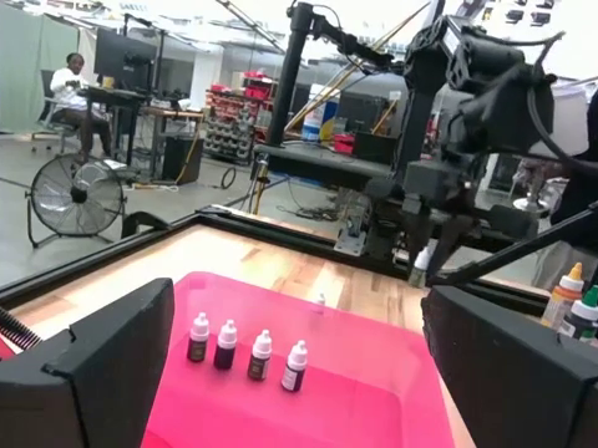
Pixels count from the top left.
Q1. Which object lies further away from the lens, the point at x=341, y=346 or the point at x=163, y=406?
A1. point at x=341, y=346

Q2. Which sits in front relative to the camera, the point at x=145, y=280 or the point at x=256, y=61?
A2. point at x=145, y=280

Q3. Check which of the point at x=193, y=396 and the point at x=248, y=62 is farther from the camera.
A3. point at x=248, y=62

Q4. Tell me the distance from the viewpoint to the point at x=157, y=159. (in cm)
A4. 393

